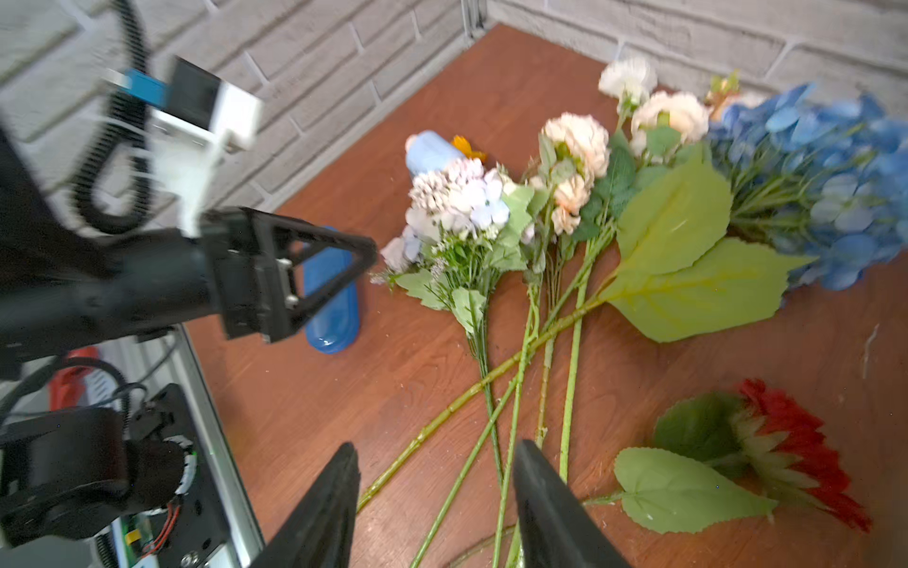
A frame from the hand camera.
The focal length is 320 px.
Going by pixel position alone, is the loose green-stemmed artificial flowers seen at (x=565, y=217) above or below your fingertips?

Above.

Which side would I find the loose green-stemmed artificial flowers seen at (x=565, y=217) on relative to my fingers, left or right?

Right.

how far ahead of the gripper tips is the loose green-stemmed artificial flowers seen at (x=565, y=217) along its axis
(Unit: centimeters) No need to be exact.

26 centimeters.

